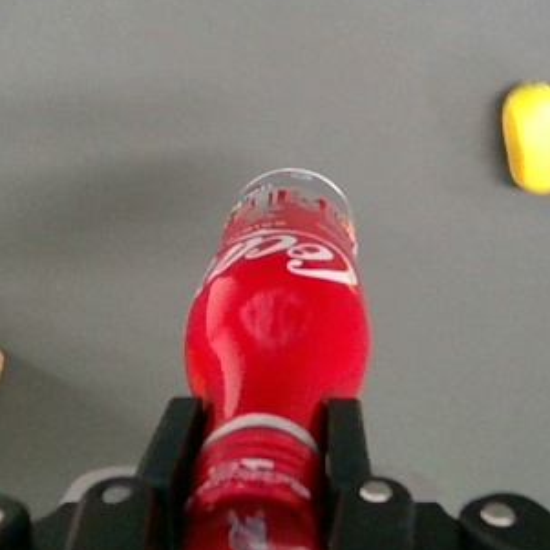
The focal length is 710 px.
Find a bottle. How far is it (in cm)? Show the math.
Position in the image: (275, 333)
Edge pixels: (191, 389), (359, 392)
Apparent size = sqrt((359 - 191)**2 + (392 - 389)**2) = 168 px
True size ~ 3.9 cm
Depth = focal length * true size / apparent size = 710 * 3.9 / 168 = 16.5 cm
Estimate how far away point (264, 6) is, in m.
0.50
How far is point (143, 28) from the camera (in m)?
0.50
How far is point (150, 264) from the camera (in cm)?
57.0
